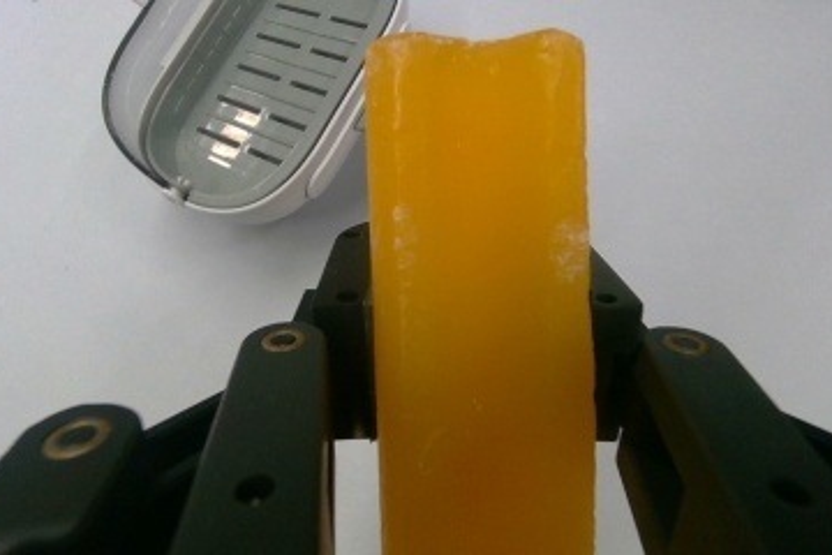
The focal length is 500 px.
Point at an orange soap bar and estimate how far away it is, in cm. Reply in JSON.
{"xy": [474, 102], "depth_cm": 7.7}
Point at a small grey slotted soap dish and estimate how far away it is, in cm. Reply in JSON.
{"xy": [234, 98], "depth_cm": 20.0}
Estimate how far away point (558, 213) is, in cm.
7.8
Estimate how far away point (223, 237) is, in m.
0.235
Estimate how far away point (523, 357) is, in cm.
7.7
